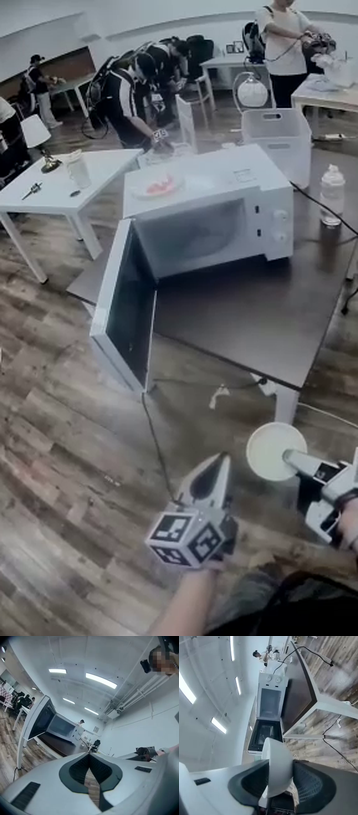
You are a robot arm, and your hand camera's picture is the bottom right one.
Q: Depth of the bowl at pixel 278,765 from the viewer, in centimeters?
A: 9.1
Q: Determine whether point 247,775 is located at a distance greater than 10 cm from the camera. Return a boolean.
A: False
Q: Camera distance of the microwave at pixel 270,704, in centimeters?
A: 65.9
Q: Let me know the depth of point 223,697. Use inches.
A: 138.7
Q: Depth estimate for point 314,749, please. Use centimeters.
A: 112.7
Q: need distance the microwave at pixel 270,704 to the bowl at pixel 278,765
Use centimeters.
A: 62.2
